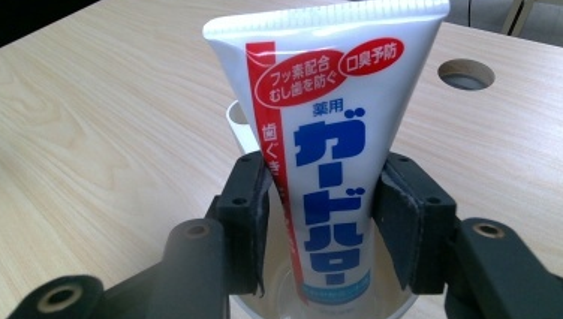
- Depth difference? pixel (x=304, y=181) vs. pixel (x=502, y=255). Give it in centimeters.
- around 3 centimeters
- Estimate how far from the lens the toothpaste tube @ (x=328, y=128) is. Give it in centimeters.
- around 8 centimeters
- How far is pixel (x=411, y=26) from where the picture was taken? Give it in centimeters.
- around 7 centimeters
